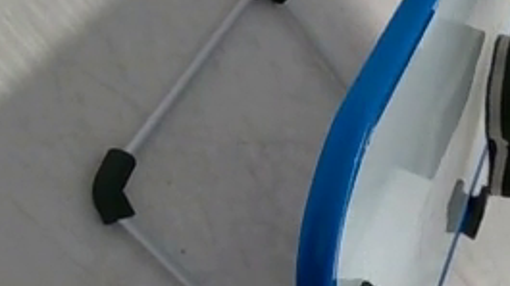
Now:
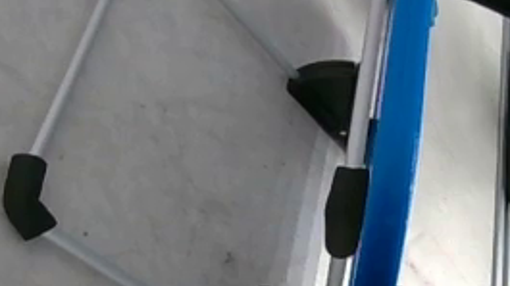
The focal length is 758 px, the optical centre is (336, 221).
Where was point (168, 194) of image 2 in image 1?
[259, 224]
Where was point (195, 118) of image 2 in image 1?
[290, 156]
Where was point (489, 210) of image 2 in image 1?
out of view
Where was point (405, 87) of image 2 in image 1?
moved
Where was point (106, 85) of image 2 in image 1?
[214, 122]
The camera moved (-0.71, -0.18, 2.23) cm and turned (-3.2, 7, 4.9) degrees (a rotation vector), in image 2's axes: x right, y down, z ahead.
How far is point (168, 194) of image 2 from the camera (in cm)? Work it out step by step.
Same point in image 1: (259, 224)
Lens distortion: small
With the camera's turn undone = (259, 224) rotated by (3.2, -7, -4.9) degrees = (162, 192)
Disparity in x = 162 - 168 = -6 px, too small to triangulate
Depth ≈ 28.1 cm
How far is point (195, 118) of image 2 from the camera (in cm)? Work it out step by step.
Same point in image 1: (290, 156)
Lens distortion: small
With the camera's turn undone = (290, 156) rotated by (3.2, -7, -4.9) degrees = (188, 120)
Disparity in x = 188 - 195 = -7 px, too small to triangulate
Depth ≈ 30.5 cm
